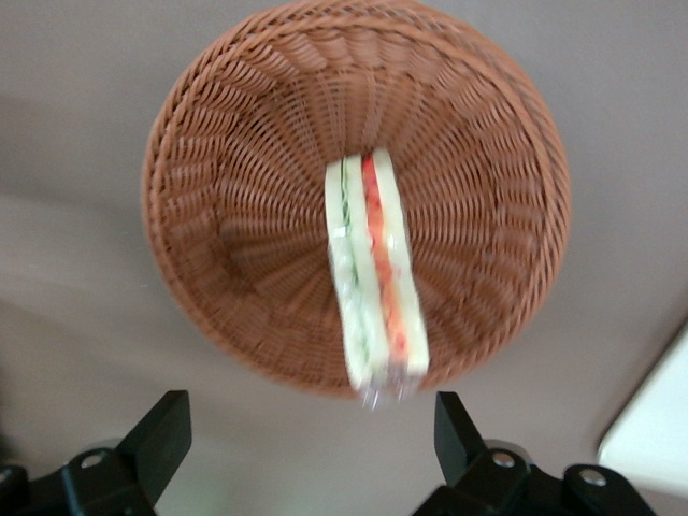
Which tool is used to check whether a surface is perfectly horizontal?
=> A spirit level
The basket at (216, 141) further away than the sandwich at (375, 284)? Return a boolean.
=> True
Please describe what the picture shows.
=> The picture shows a wrapped sandwich with red and green filling lying in a brown woven basket on a pale surface, with two black gripper fingers at the lower edge.
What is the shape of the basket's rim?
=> The basket's rim is round.
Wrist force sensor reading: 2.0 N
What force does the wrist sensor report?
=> 2.0 N
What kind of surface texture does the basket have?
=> The basket has a woven, wicker-like texture.
What's the distance to the spot at pixel (298, 167) from the camera position? Use centimetres.
=> 30.9cm
